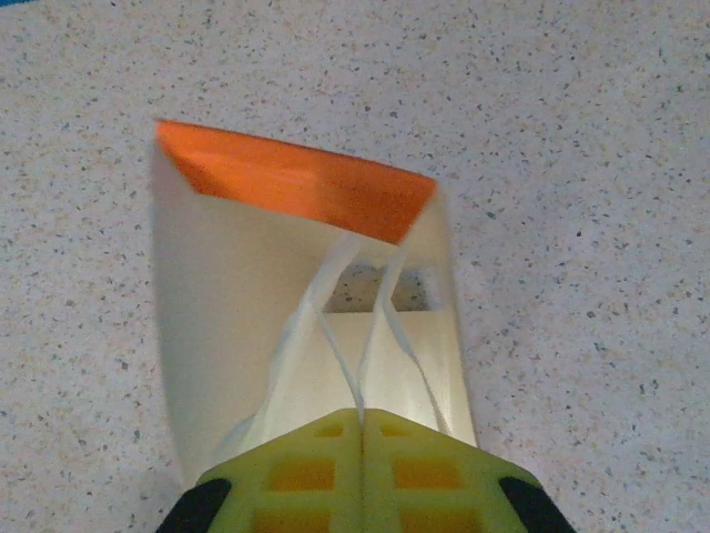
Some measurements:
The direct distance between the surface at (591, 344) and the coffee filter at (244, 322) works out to 0.165 m.
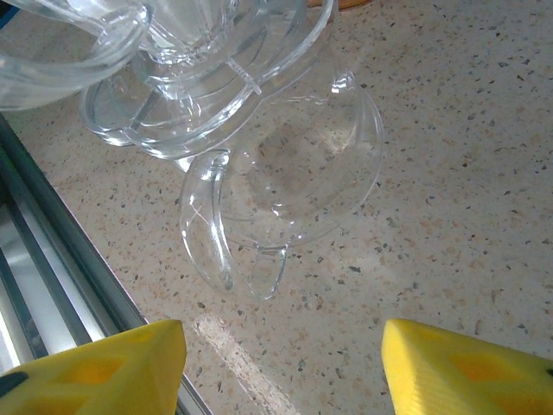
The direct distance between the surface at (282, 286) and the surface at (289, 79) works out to 0.126 m.
